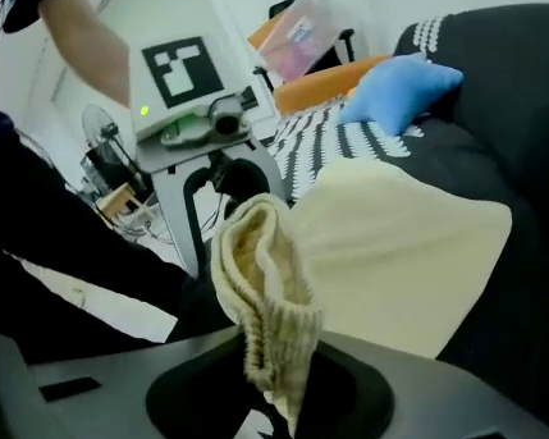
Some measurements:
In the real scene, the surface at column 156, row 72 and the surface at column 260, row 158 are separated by 4.4 inches, point to point.
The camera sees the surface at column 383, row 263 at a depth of 6.7 inches.
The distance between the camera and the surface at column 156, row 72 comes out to 4.4 inches.
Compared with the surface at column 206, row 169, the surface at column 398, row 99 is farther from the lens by 8.0 inches.
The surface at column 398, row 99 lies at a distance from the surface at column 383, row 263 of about 16.2 inches.
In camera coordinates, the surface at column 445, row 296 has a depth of 4.9 inches.
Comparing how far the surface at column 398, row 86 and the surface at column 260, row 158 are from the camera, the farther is the surface at column 398, row 86.
